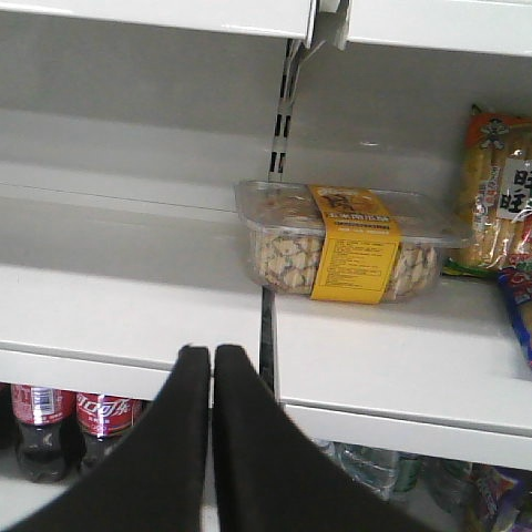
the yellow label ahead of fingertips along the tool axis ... 402 millimeters
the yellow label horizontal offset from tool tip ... Right 154 millimeters
